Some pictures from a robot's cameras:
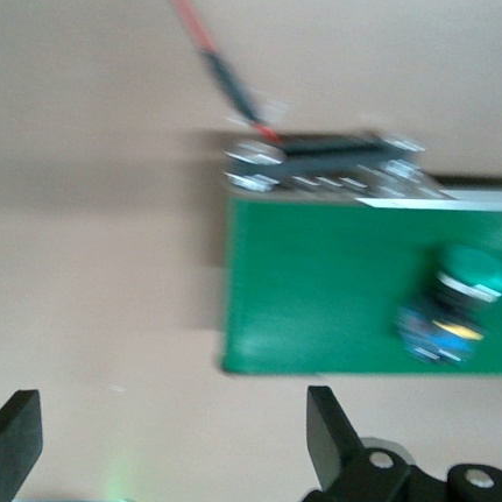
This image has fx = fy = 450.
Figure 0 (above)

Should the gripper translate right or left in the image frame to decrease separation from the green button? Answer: right
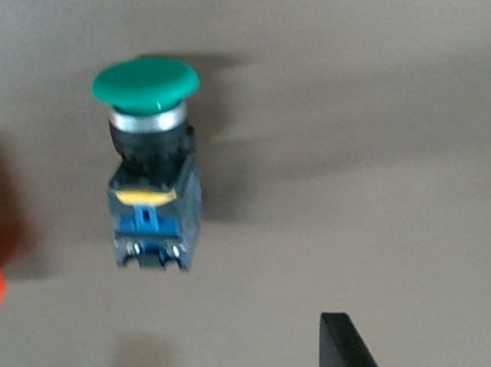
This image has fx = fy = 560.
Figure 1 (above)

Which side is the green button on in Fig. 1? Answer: left
